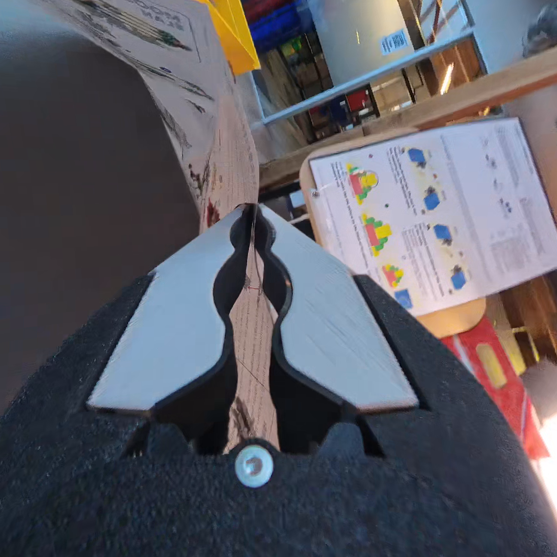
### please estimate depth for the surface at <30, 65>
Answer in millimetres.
269 mm

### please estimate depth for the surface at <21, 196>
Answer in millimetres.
242 mm

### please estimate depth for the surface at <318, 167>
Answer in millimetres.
553 mm

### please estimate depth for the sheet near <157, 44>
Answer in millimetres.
146 mm

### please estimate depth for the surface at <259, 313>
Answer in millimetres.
631 mm

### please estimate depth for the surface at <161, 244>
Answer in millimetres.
393 mm

